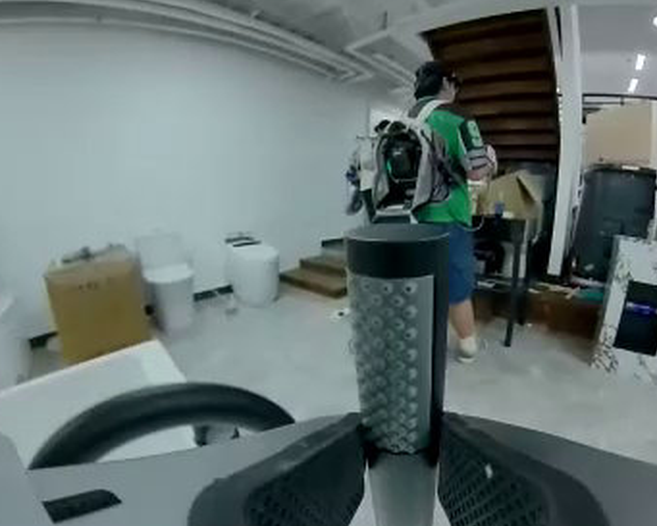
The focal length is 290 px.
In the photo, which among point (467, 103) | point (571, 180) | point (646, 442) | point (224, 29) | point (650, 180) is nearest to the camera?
point (646, 442)

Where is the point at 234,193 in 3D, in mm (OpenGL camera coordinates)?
(-1007, 725, -3078)

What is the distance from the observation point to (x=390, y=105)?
4477mm

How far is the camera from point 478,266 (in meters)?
2.28

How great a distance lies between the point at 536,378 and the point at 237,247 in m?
2.75

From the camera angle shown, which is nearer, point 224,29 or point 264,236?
point 224,29

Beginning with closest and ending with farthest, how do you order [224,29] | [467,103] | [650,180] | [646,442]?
[646,442] < [650,180] < [224,29] < [467,103]

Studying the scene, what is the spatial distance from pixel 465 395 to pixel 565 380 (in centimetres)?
64.1

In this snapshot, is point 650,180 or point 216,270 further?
point 216,270

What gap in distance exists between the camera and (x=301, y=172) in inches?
142.24

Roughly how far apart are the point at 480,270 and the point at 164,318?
2.62 m

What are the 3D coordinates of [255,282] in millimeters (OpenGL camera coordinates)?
(-688, -177, -2762)

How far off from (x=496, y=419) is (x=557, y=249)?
1585mm

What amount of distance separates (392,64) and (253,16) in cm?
173.5

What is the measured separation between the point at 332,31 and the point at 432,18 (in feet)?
4.10

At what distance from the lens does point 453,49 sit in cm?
259.2

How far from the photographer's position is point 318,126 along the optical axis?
365.2cm

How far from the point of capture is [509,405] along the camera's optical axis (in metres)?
1.16

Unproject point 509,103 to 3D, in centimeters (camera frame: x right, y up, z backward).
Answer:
(209.3, 199.9, -282.4)

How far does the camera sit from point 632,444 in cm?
68.9

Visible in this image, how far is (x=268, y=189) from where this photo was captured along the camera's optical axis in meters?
3.35

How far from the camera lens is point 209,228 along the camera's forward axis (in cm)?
295.0

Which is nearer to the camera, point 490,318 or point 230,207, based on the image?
point 490,318
